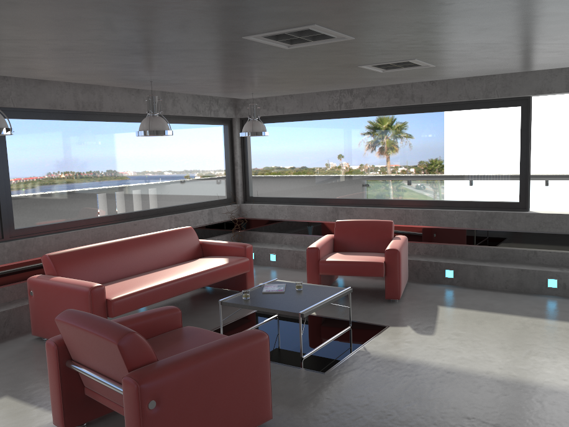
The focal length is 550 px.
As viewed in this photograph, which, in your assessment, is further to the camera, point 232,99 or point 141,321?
point 232,99

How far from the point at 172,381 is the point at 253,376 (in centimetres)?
65

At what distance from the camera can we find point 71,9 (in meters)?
2.87

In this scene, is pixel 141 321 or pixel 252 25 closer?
pixel 252 25

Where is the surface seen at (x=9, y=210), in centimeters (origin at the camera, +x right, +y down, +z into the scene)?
(-313, -3, 628)

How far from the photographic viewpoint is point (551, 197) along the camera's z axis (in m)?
9.20

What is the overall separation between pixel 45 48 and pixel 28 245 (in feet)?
10.6

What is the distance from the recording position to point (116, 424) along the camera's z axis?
12.8 ft

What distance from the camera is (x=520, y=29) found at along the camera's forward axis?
148 inches

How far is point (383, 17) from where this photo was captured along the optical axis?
3265mm

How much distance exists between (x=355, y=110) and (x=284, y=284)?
3.58m

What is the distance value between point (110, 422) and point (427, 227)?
210 inches

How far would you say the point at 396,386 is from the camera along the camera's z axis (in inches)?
171

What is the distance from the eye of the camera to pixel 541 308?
20.4ft

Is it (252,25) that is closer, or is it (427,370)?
(252,25)

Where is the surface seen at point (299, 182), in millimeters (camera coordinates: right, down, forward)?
(255, -519, 9209)

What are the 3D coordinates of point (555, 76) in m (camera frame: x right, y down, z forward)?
(3.35, -1.69, 6.80)

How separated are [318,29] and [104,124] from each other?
4657 millimetres

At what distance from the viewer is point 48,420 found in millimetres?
3983

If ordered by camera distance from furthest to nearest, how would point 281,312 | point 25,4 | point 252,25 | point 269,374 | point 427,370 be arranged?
1. point 281,312
2. point 427,370
3. point 269,374
4. point 252,25
5. point 25,4

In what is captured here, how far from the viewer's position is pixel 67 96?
266 inches

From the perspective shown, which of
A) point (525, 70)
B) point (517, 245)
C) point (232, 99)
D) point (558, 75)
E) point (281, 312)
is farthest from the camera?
point (232, 99)

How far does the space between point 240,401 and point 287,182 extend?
6.07 m
